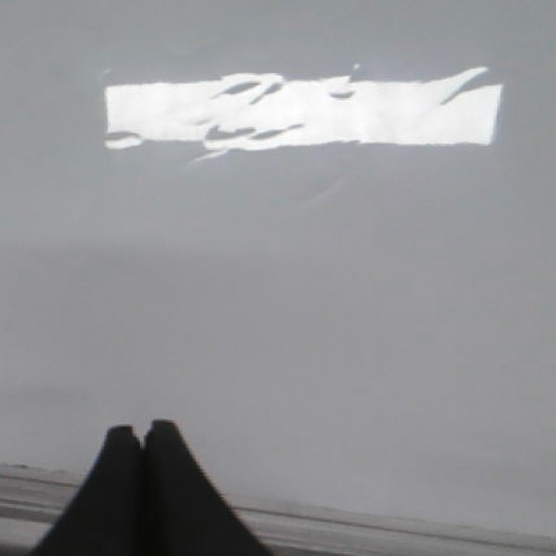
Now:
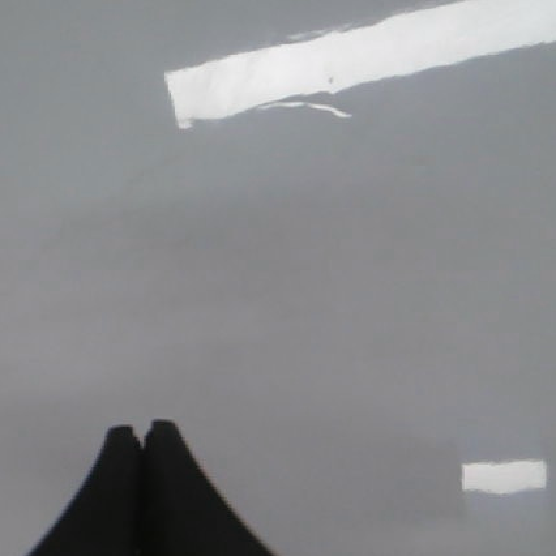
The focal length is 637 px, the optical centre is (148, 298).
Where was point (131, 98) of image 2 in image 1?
out of view
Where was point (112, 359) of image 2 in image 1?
out of view
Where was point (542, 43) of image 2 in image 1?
out of view
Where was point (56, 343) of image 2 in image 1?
out of view
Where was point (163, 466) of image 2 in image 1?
on the gripper
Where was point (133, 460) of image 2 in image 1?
on the gripper
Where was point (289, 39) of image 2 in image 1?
out of view
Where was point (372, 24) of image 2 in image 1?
out of view
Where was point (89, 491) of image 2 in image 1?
on the gripper
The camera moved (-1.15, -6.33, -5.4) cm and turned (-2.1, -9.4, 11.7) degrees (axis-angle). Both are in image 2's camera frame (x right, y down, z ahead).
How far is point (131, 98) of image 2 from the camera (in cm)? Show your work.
Match in image 1: out of view, so can't triangulate
Depth ~ 24.0 cm
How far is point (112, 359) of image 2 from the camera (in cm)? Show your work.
Match in image 1: out of view, so can't triangulate
Depth ~ 23.0 cm
